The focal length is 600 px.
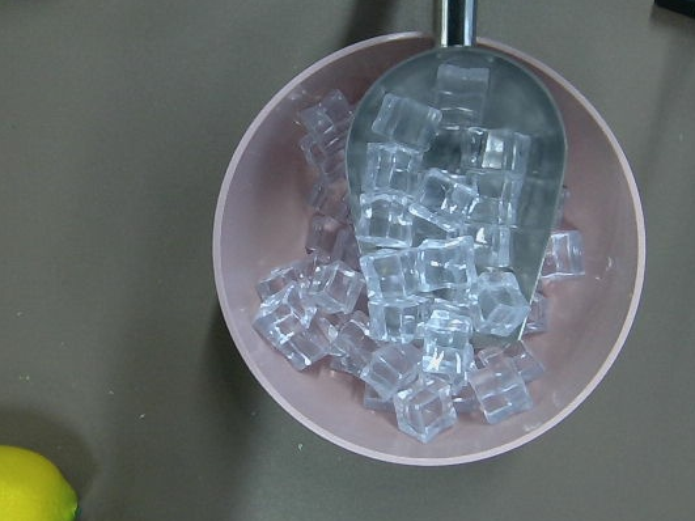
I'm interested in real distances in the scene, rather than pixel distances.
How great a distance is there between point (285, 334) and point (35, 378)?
0.574 feet

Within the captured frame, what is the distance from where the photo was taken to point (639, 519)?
1.240 ft

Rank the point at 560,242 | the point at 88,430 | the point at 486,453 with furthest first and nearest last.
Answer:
the point at 88,430 → the point at 560,242 → the point at 486,453

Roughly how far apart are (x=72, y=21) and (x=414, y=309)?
0.276m

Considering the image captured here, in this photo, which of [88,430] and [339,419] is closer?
[339,419]

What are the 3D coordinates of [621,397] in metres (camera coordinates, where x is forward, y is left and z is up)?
(0.380, -0.171, -0.086)

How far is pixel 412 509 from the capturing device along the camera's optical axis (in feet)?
1.222

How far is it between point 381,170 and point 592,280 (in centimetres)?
12.7

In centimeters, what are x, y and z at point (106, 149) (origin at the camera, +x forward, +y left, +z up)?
(37.0, 14.8, 6.8)

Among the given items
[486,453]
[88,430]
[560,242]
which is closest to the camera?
[486,453]

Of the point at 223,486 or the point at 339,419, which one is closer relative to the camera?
the point at 339,419

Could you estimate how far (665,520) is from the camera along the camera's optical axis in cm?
37.9

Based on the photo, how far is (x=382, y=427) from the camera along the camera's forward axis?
1.007 ft

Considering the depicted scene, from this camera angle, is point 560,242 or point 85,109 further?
point 85,109

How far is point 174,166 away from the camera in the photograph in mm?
372

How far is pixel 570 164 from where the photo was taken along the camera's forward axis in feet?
1.034

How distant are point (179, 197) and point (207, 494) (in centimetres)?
18.4

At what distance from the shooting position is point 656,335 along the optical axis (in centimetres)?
38.1

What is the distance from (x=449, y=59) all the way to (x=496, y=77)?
0.023m

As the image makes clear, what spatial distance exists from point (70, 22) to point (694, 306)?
426 millimetres

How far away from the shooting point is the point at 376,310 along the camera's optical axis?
294 mm

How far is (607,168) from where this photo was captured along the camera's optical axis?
0.960ft

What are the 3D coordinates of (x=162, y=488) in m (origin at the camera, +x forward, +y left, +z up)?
(0.367, 0.113, -0.141)
